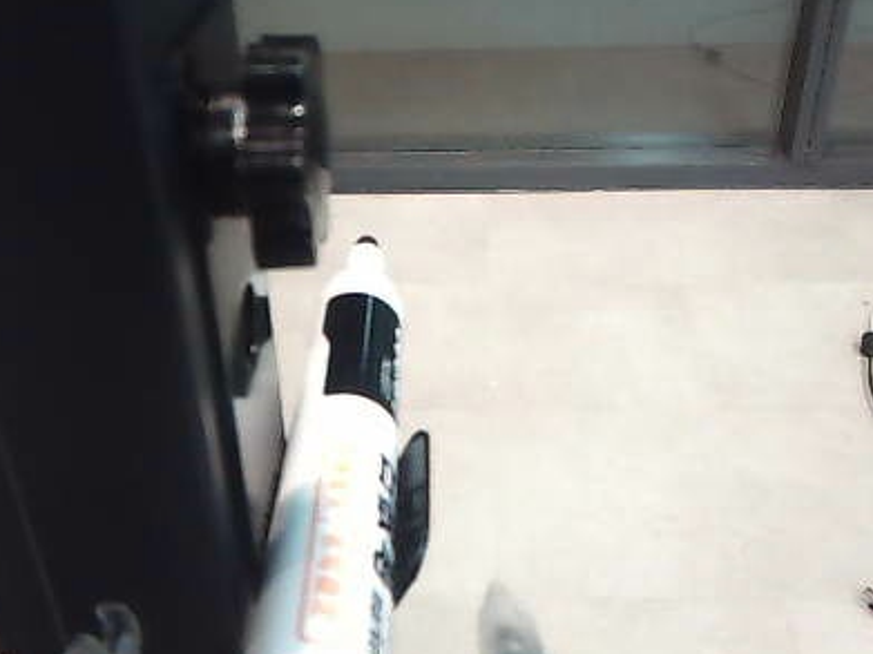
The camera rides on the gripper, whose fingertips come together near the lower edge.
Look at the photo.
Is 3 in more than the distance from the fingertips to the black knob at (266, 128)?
Yes.
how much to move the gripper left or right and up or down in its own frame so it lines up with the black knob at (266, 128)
0.2 in left, then 1.7 in up.
